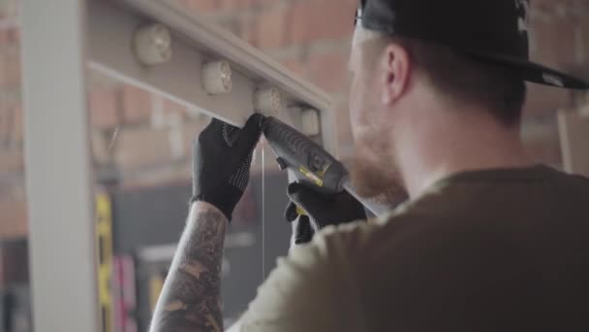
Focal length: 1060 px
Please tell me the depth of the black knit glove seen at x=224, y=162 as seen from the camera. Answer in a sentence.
The picture puts the black knit glove seen at x=224, y=162 at a depth of 1.54 m.
